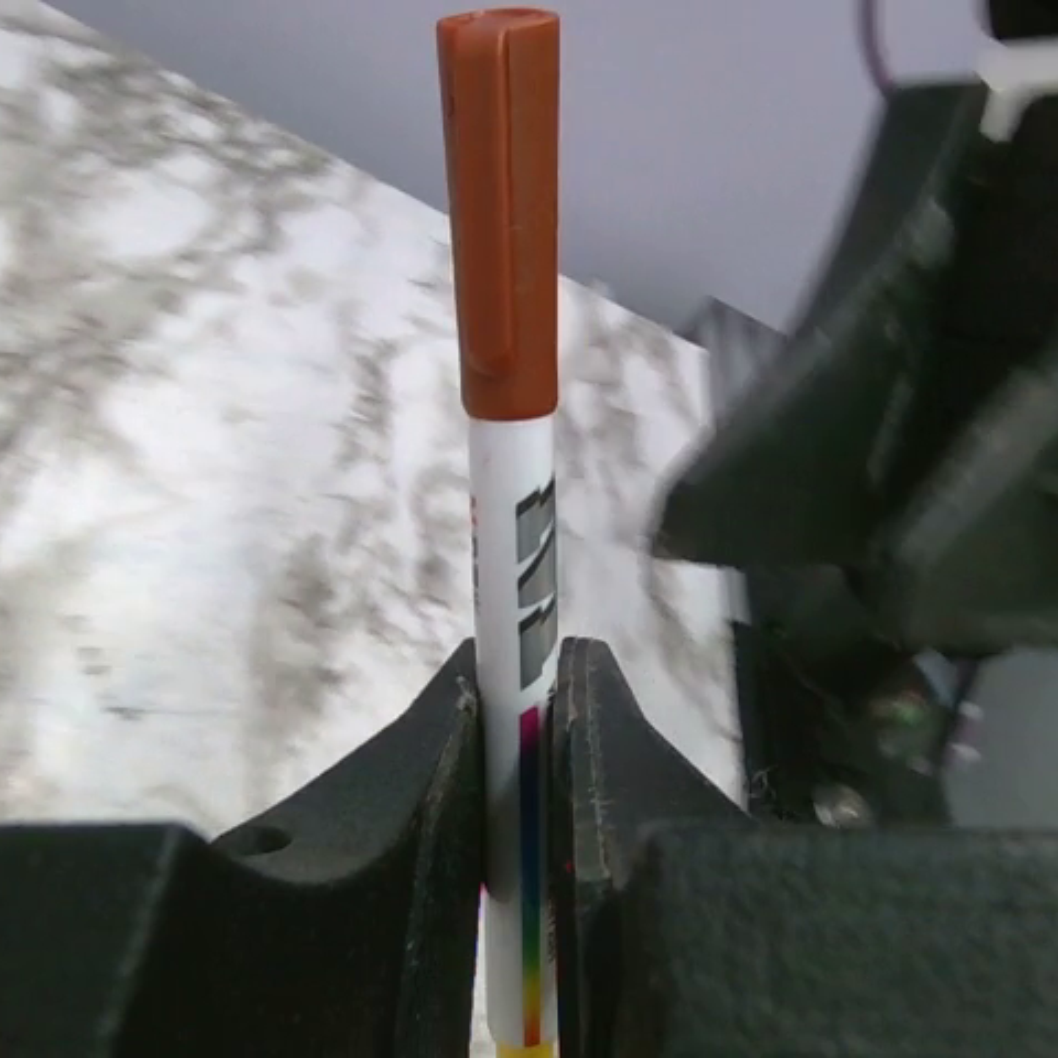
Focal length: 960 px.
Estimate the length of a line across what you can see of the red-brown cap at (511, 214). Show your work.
True size ≈ 1.1 cm
Edge pixels: (450, 214), (556, 214)
Size in pixels = 556 - 450 = 106 px
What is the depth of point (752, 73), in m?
0.574
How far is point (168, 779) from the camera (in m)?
0.298
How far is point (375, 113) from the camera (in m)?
0.592
